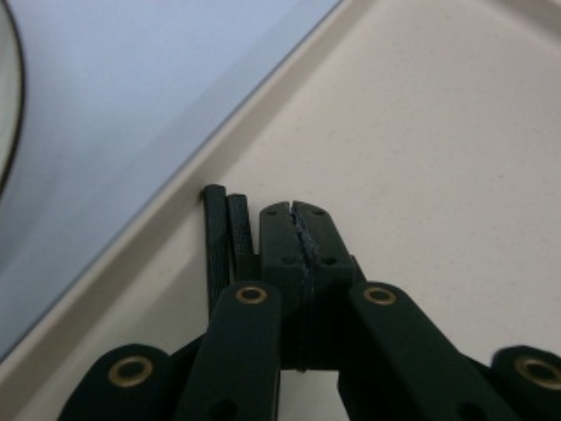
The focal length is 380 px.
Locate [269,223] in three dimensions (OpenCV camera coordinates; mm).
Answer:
(-3, 3, 92)

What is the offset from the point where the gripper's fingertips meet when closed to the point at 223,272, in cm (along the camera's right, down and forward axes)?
(-1.7, 0.8, -1.8)

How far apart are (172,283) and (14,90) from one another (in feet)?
0.239

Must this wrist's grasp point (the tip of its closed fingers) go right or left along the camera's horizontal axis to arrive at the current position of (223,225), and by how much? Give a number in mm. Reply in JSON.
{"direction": "left", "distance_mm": 18}

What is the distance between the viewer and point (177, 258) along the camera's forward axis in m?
0.112

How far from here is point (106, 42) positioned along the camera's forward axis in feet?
0.461

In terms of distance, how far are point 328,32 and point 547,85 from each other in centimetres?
10.3

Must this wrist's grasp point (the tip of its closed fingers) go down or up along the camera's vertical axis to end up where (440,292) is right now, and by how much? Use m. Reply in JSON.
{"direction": "down", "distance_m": 0.019}

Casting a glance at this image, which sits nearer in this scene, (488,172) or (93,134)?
(93,134)

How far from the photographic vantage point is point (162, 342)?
102 mm

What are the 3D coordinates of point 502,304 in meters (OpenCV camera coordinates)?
(0.072, 0.031, 0.128)

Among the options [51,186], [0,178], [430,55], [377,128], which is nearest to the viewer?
[0,178]

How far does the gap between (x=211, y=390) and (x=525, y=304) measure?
0.121 metres

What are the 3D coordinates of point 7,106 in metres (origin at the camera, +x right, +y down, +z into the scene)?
(-0.077, -0.030, 0.103)

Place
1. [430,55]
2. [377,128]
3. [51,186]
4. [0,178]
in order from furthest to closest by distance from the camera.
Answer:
[430,55]
[377,128]
[51,186]
[0,178]

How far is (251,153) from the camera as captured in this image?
13.0cm

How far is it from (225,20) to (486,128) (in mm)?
115

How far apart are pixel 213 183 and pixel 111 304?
0.153ft

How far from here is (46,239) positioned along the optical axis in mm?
109

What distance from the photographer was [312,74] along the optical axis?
149mm

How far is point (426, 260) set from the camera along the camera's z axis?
0.129m

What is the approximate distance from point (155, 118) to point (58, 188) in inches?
1.56

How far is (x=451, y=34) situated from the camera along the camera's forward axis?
17.6 cm

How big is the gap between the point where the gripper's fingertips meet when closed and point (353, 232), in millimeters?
25

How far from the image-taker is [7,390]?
87 mm

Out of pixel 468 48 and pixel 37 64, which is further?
pixel 468 48

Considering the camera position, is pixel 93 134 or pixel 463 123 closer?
pixel 93 134
